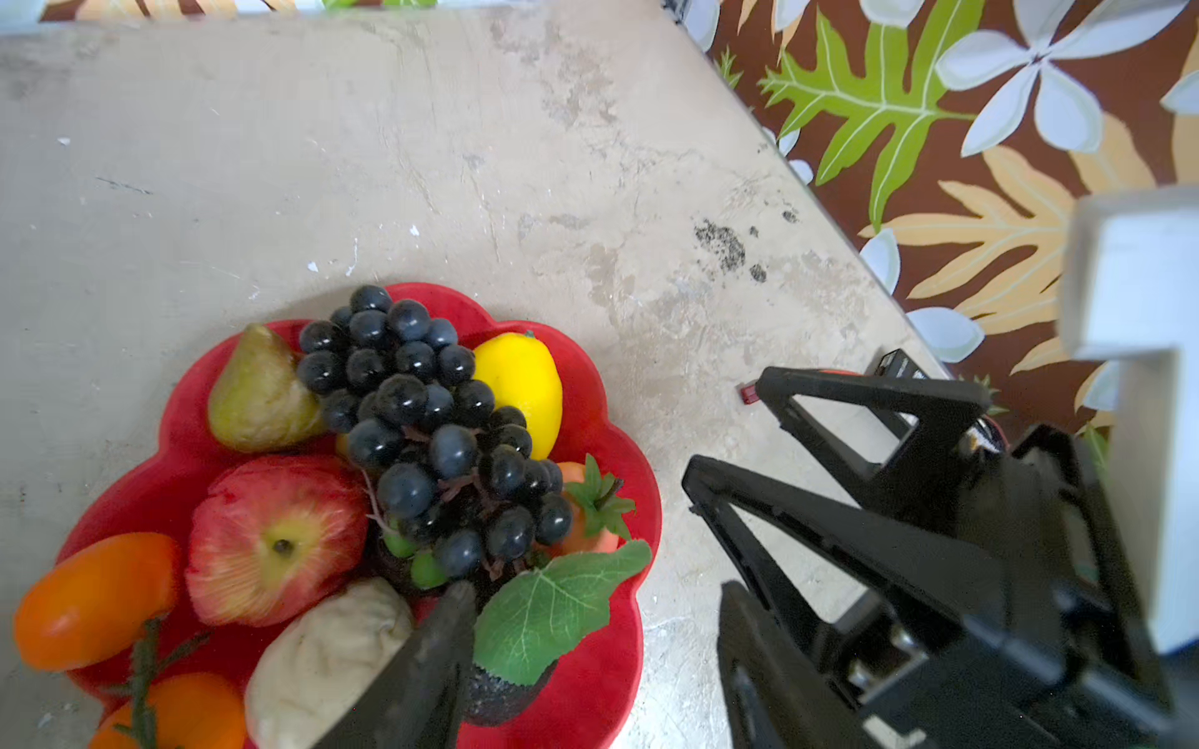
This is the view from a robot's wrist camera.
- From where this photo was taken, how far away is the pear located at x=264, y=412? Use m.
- 0.185 m.
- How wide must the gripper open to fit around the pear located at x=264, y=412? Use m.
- 0.041 m.
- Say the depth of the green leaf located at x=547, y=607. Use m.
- 0.146 m.
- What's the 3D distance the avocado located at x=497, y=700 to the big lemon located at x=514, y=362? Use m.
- 0.139 m.
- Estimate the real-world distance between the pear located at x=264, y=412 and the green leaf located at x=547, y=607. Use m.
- 0.148 m.
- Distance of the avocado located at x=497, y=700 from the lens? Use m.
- 0.165 m.
